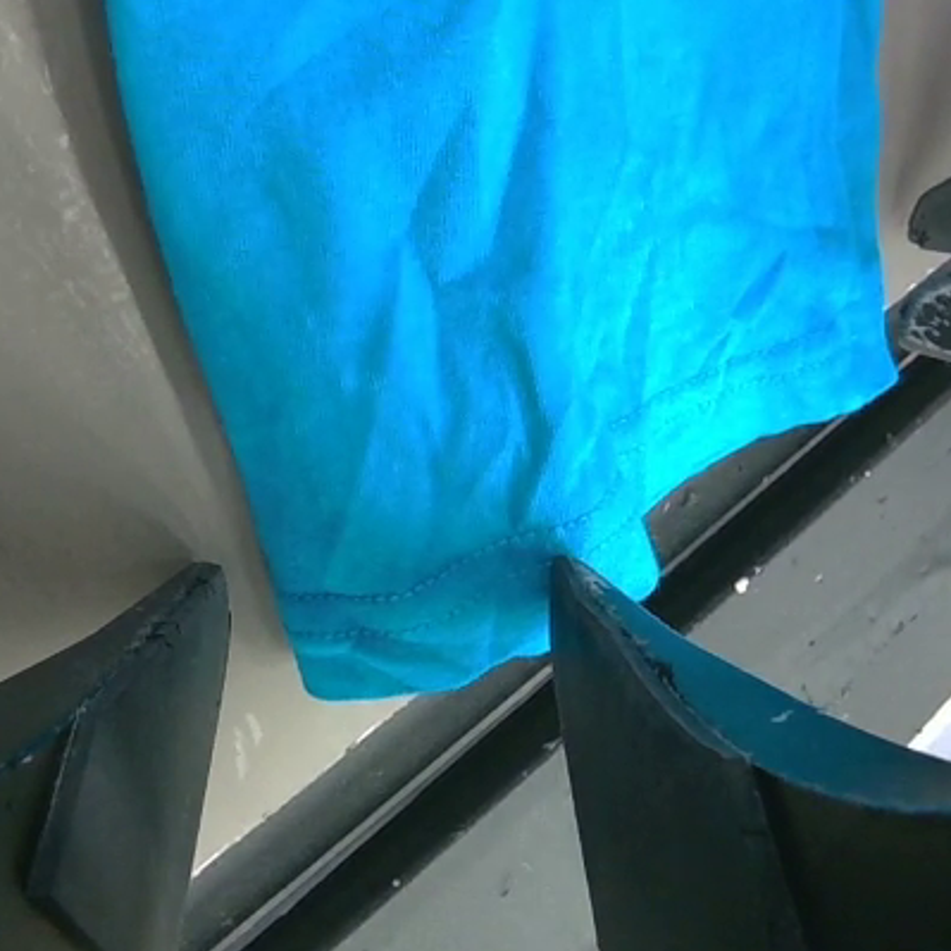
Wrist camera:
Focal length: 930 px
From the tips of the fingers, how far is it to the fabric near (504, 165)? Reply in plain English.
Straight-line range from the fingertips to the fabric: 2.7 inches.

